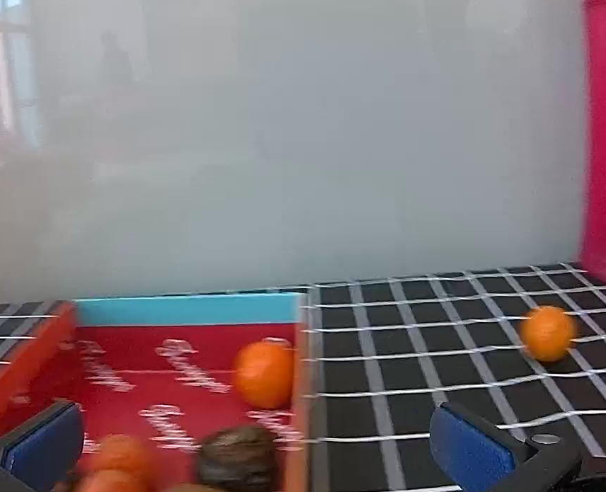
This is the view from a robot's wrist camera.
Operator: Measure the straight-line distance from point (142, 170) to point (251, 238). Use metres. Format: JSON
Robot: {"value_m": 0.13}
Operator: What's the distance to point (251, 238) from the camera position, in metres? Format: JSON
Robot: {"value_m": 0.53}
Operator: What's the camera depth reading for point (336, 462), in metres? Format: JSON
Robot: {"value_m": 0.26}
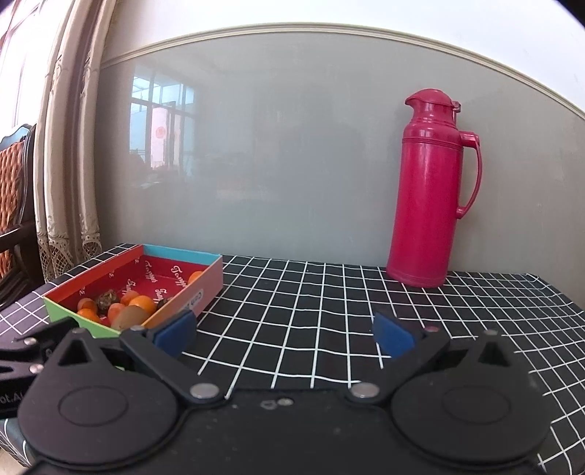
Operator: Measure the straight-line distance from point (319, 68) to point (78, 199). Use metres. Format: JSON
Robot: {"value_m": 0.69}
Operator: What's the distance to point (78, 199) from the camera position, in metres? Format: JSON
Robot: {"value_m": 0.57}
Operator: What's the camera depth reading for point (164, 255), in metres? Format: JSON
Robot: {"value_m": 0.45}
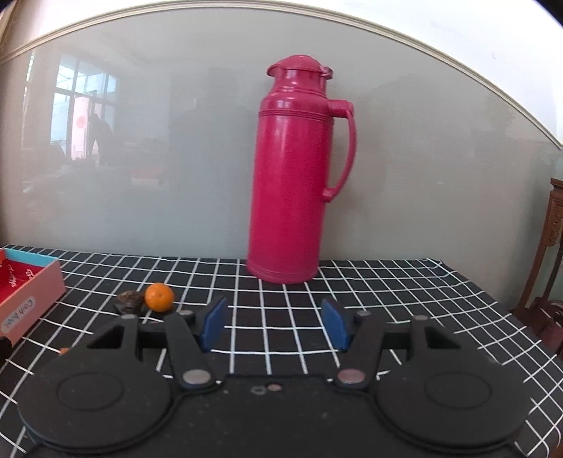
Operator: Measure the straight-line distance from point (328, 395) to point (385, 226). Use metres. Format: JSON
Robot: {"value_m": 0.56}
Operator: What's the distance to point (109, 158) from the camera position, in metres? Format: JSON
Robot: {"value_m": 0.44}
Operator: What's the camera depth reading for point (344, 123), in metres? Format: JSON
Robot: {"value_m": 0.47}
